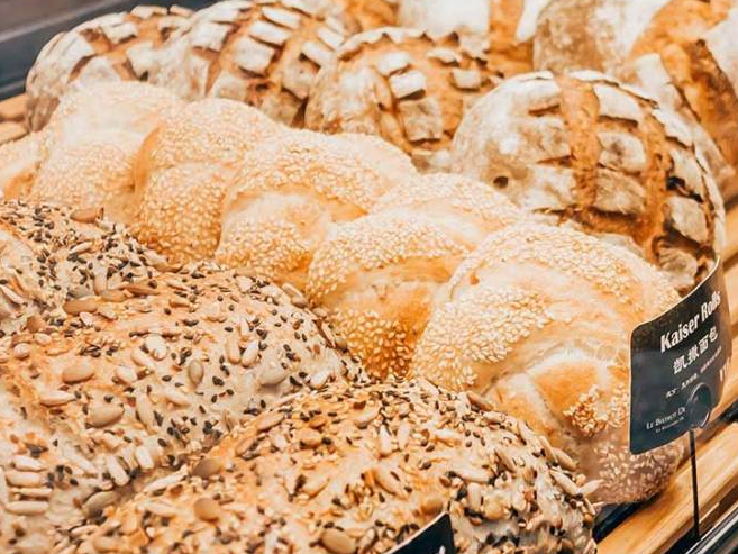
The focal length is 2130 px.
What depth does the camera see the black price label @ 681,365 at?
35.1 in

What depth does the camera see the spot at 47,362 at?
31.8 in

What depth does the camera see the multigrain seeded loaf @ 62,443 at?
31.1 in

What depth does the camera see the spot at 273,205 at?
39.9 in

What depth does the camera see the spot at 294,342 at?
34.1 in

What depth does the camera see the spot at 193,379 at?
32.6 in

